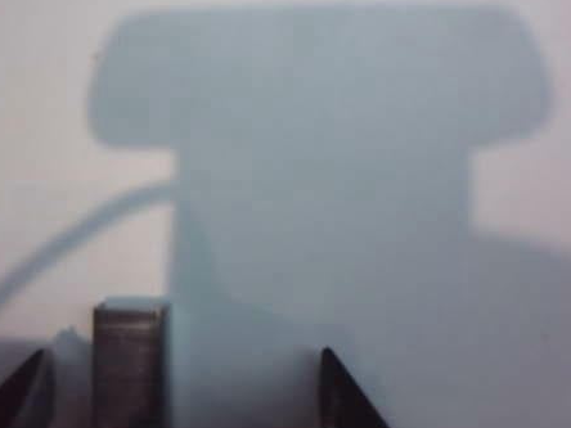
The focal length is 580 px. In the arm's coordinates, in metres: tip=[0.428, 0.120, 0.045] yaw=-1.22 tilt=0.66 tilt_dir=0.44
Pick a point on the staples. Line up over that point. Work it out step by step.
Staples: pixel (129, 378)
Where the gripper would land: (190, 354)
Gap right in the image ≈ -0.009 m
Gap up in the image ≈ -0.002 m
Image right, in the arm's axes = (cos(yaw), sin(yaw)) = (cos(-1.22), sin(-1.22)) = (0.344, -0.939)
Image up, in the arm's axes = (-sin(yaw), cos(yaw)) = (0.939, 0.344)
Move = gap right × image right + gap up × image up = -0.009 × (0.344, -0.939) + (-0.002) × (0.939, 0.344) = (-0.005, 0.008) m
Target = tip + move = (0.428, 0.120) + (-0.005, 0.008) = (0.423, 0.128) m
Length of the move = √((-0.005)² + 0.008²) = 0.009 m
Lined up before the move (within 0.02 m)? 0.009 < 0.02, so yes
